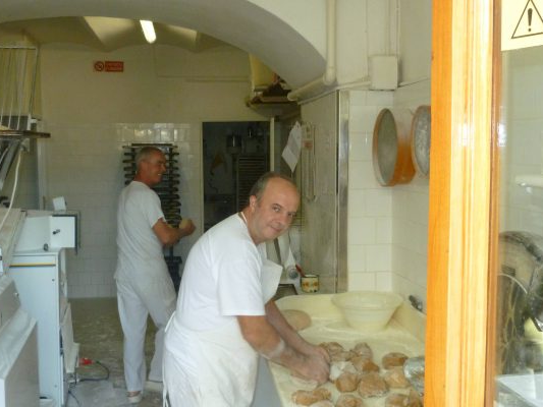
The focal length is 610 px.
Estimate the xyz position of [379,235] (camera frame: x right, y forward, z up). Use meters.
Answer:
(0.56, 3.18, -0.17)

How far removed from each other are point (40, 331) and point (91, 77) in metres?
3.79

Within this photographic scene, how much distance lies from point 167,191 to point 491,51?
6.05 metres

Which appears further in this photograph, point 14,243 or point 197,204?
point 197,204

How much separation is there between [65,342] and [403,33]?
8.70ft

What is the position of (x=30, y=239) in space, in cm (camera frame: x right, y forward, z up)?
(-141, 360, -21)

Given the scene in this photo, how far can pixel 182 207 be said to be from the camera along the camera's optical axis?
6.88 meters

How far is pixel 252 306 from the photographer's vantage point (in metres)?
2.14

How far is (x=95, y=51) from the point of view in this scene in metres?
6.69

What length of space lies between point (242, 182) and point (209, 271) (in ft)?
15.6

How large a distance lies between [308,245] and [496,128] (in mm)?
3172

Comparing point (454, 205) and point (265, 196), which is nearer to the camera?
point (454, 205)

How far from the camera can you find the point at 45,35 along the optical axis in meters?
6.22

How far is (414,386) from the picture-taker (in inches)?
76.3

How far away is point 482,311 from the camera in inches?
30.3

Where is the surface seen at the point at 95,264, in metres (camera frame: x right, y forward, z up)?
(-1.96, 6.84, -0.68)

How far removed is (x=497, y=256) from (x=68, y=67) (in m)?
6.55

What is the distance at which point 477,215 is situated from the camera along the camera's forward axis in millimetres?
764

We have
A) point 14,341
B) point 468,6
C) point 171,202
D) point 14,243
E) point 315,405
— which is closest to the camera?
point 468,6

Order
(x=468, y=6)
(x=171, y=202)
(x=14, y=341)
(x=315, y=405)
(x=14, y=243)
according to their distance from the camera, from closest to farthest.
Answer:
(x=468, y=6)
(x=315, y=405)
(x=14, y=341)
(x=14, y=243)
(x=171, y=202)

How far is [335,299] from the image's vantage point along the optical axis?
3039 mm

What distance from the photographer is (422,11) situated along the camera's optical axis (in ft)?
9.01

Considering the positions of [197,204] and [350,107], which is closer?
[350,107]
